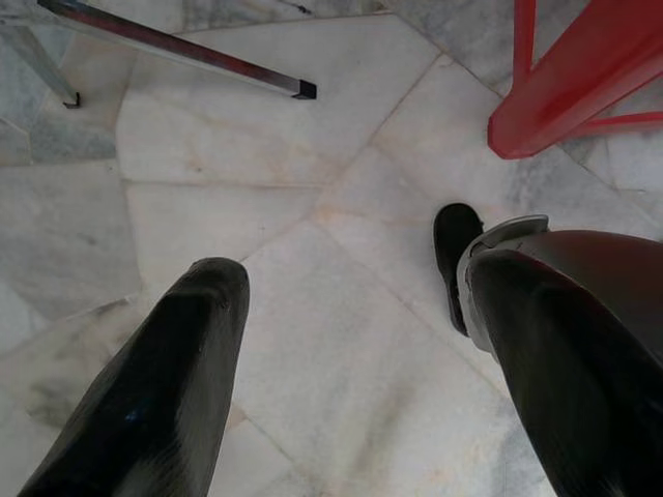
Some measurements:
1. how far away is the spot at (118,314) from the camera in this shot
[A] 29 in [B] 16 in
[A]
2. depth of the metal stand leg seen at (176,47)
[A] 3 in [B] 10 in [C] 6 in [D] 19 in
[D]
3. How far would I have to move to get from the metal stand leg seen at (176,47) to the spot at (507,193) in a straight line?
[A] 36 in [B] 19 in
[B]
4. Depth of the spot at (517,202) from the viewer?
[A] 47 in [B] 90 in [C] 24 in [D] 174 in
[C]
5. Judge whether the spot at (513,471) lies more than 10 in away from the camera.
[A] No [B] Yes
[B]
6. How far from the camera would you say the spot at (55,145) is?
[A] 28 in [B] 19 in
[A]
